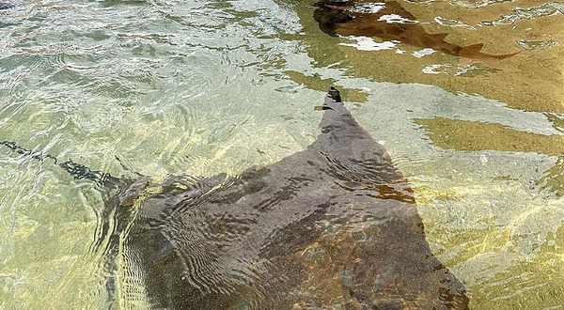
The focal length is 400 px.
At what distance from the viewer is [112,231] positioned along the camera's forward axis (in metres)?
3.60

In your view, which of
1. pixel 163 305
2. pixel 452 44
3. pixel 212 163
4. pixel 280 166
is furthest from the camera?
pixel 452 44

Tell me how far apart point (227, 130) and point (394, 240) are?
112 inches

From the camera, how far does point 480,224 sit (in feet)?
11.3

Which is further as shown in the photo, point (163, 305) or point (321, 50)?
point (321, 50)

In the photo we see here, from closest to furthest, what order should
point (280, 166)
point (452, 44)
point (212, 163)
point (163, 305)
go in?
point (163, 305), point (280, 166), point (212, 163), point (452, 44)

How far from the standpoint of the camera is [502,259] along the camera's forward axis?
316cm

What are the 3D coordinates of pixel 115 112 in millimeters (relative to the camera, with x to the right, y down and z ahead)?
(-2313, -593, 5484)

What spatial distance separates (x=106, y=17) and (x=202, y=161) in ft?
17.3

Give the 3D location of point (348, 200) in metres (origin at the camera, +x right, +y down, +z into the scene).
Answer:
(0.55, 0.38, 3.30)

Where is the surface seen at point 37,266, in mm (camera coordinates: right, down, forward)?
(-2184, 994, 3529)

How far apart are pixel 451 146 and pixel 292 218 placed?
7.31ft

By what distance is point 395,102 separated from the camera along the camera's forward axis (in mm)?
5020

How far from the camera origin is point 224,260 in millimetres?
2893

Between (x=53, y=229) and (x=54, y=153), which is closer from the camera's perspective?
(x=53, y=229)

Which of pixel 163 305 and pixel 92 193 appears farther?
pixel 92 193

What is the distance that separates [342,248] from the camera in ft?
8.68

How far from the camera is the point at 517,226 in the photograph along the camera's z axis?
3391mm

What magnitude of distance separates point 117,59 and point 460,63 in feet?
17.7

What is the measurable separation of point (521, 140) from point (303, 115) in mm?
2461

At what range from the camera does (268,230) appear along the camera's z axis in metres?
2.98

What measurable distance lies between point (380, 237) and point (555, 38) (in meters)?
5.23

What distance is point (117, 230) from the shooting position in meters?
3.56
